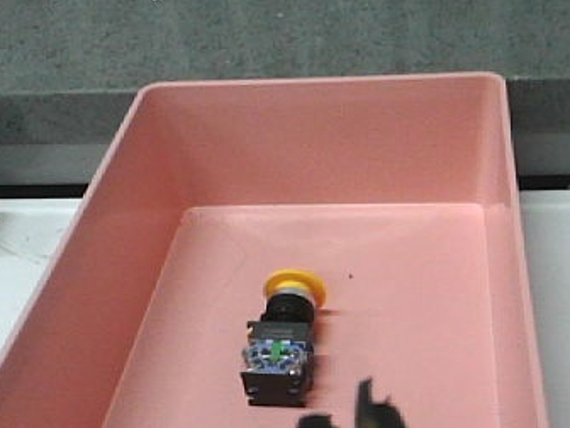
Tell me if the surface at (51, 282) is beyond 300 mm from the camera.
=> Yes.
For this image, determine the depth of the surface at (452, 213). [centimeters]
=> 57.9 cm.
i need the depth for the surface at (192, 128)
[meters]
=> 0.577 m.
